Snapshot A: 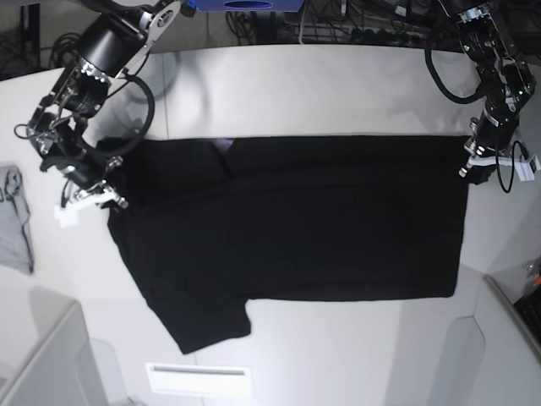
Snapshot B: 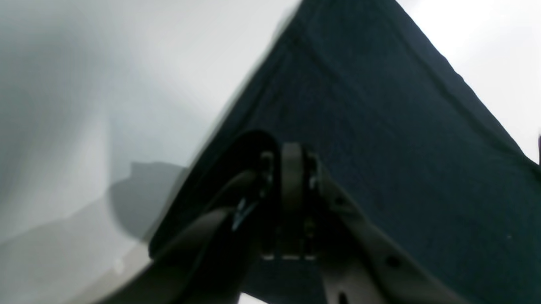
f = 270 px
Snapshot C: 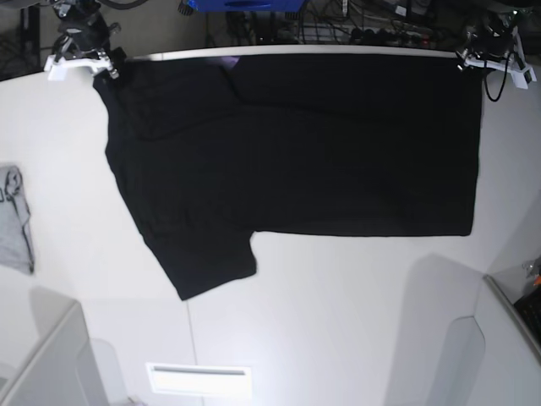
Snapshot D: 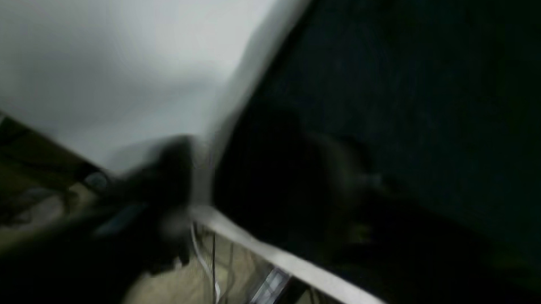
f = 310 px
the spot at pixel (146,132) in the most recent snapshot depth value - 0.122 meters
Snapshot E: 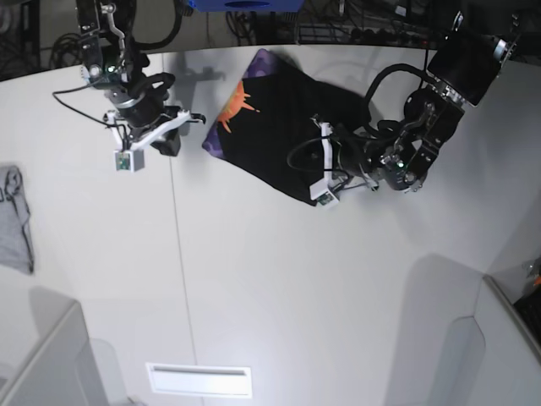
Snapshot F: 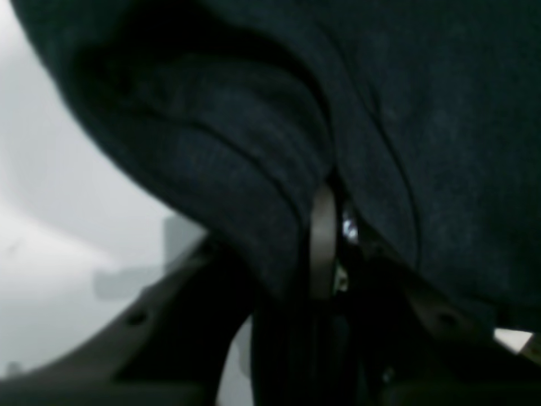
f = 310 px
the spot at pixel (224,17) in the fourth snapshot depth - 0.124 meters
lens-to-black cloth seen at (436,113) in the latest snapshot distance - 0.119 meters
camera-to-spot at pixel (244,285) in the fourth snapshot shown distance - 0.901 meters
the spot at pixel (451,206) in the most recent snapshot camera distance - 0.124 meters
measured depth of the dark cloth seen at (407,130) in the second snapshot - 0.262 meters
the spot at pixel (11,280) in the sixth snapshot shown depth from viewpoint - 0.125 meters
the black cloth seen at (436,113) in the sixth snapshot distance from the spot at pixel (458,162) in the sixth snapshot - 0.023 meters
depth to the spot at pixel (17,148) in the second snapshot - 0.144 meters
